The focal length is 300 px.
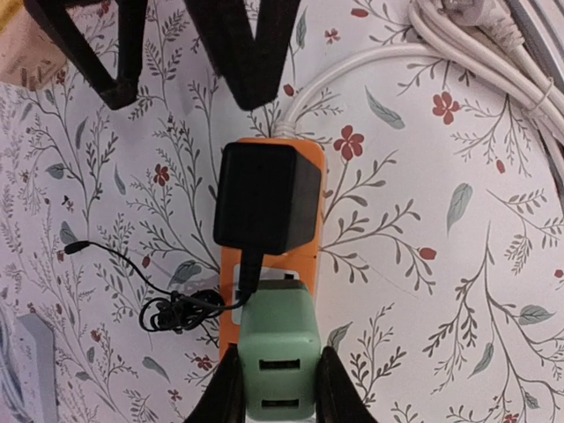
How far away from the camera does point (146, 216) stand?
0.195 m

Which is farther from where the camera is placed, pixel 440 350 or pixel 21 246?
pixel 21 246

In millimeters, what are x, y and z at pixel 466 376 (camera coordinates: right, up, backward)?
(126, -114, -153)

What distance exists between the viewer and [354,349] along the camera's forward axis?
0.554 ft

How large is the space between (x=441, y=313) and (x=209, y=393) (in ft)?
0.488

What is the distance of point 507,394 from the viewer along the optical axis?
0.145 metres

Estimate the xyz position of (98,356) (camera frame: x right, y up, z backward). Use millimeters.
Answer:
(-165, -136, -216)

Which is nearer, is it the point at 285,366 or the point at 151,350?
the point at 285,366

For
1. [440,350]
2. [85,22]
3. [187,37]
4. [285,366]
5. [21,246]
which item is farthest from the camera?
[21,246]

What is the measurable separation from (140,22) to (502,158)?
216 millimetres

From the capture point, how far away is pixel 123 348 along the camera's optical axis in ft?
0.681

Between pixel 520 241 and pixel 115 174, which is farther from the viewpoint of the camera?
pixel 115 174

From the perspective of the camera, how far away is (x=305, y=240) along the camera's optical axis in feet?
0.371

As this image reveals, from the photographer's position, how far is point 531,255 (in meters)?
0.142

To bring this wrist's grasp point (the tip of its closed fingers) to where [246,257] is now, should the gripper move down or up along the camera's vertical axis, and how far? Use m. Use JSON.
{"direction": "up", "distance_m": 0.036}

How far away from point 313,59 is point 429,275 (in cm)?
14.6

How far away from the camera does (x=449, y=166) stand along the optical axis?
0.153m

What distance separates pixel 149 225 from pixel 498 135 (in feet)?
0.769

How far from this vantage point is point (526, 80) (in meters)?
0.119

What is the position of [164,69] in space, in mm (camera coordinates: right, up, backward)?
(-82, 98, -189)

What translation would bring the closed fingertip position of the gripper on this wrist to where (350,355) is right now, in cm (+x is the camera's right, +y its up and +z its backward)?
(4.4, -4.1, -7.7)

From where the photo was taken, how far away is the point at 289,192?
90 mm

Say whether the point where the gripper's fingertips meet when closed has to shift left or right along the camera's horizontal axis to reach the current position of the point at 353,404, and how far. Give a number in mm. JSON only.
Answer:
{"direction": "right", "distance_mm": 18}

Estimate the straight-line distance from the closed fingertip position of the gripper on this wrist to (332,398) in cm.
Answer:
3.2

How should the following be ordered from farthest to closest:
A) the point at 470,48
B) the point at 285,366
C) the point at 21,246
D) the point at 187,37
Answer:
the point at 21,246 → the point at 187,37 → the point at 470,48 → the point at 285,366

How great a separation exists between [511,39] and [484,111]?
0.159 feet

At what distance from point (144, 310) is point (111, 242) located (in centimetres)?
5.7
